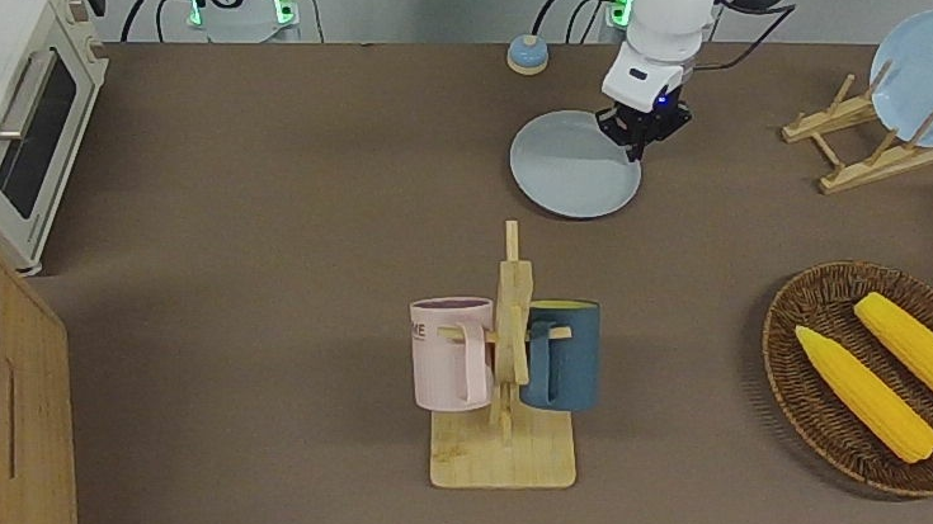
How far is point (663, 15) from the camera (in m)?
0.85
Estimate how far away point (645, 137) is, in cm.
106.5
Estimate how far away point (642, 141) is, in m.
1.07
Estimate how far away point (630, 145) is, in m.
1.08
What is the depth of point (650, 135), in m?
1.05
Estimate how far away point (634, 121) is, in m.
1.03
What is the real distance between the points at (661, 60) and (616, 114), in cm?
13.4
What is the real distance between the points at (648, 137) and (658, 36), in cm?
21.4
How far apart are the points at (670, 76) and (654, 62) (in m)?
0.03
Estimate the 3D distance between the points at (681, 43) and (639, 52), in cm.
5.0
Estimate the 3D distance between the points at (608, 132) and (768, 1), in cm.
25.6
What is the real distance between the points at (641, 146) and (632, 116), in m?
0.07
